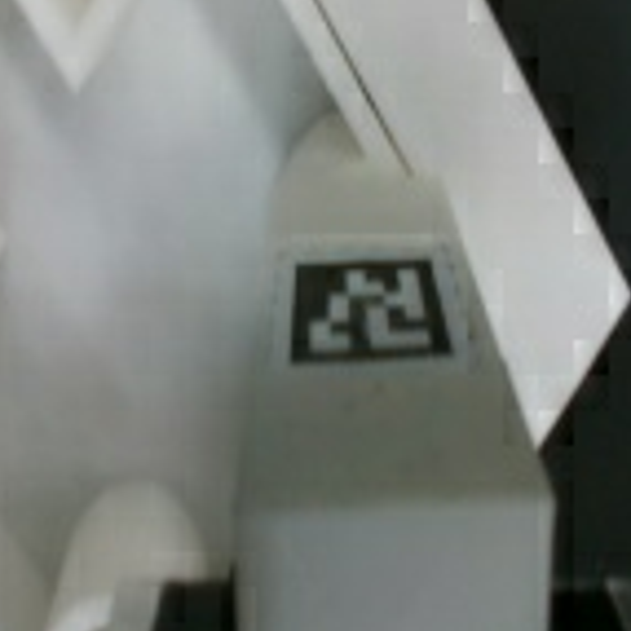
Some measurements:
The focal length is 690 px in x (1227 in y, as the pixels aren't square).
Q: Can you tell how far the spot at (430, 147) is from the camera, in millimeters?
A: 122
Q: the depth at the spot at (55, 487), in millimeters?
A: 160
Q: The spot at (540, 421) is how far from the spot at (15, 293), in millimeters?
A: 109
